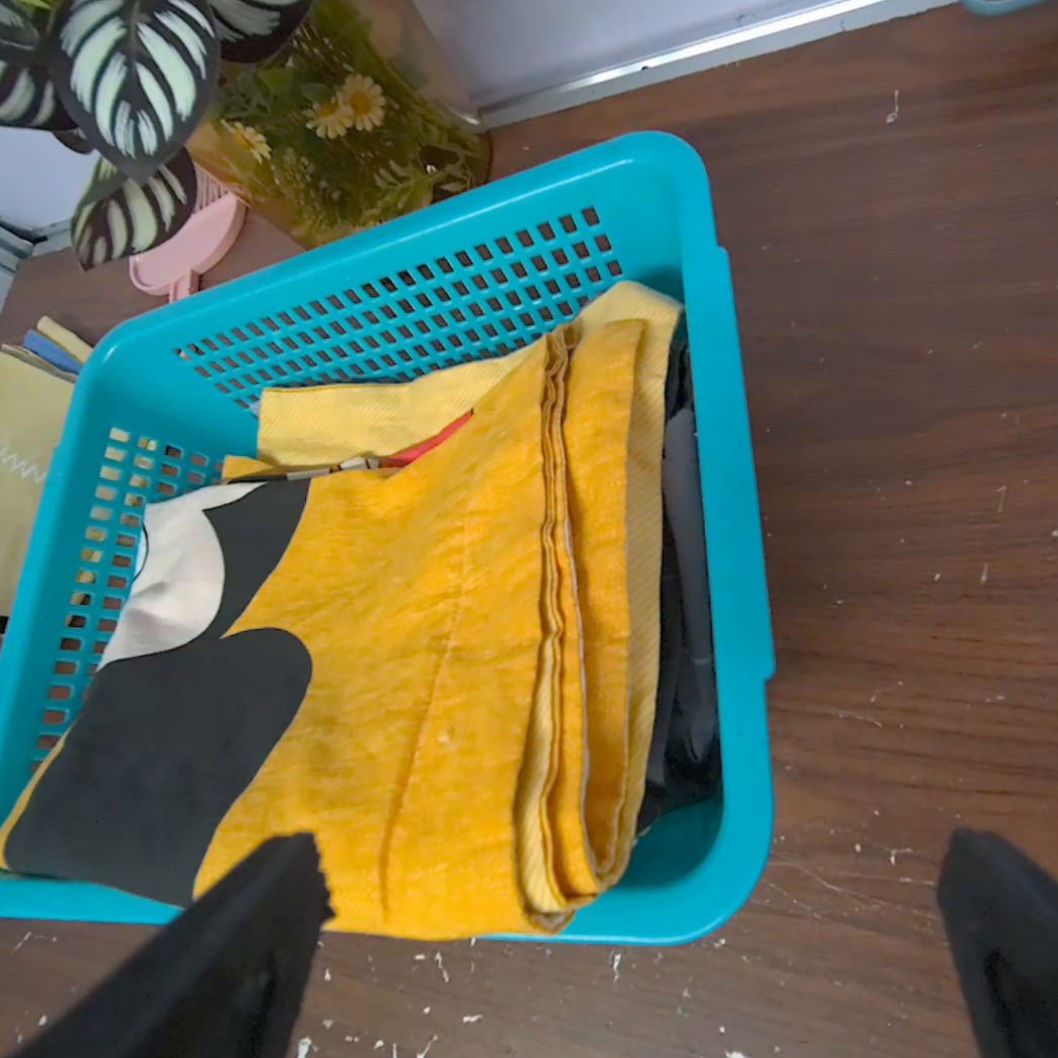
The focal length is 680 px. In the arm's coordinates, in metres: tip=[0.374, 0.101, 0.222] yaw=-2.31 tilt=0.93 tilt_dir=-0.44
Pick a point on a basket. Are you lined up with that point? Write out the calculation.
Basket: pixel (442, 289)
Spot straight below the gripper: (729, 844)
Offset right in the picture ≈ -0.122 m
Offset up in the picture ≈ 0.219 m
Picture right, in the arm's axes = (cos(yaw), sin(yaw)) = (cos(-2.31), sin(-2.31)) = (-0.674, -0.739)
Picture up, in the arm's axes = (-sin(yaw), cos(yaw)) = (0.739, -0.674)
Move = offset right × picture right + offset up × picture up = -0.122 × (-0.674, -0.739) + 0.219 × (0.739, -0.674) = (0.244, -0.057) m
Target = tip + move = (0.374, 0.101) + (0.244, -0.057) = (0.618, 0.044) m
Distance to move = √(0.244² + (-0.057)²) = 0.251 m
Lined up (within 0.02 m)? 0.251 ≥ 0.02, so no
